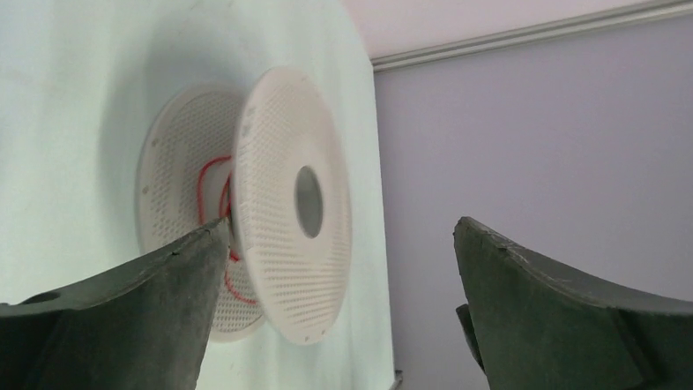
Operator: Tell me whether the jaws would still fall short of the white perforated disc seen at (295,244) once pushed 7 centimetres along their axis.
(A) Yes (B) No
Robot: B
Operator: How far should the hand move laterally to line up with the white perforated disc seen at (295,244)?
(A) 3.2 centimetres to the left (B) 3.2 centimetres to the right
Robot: A
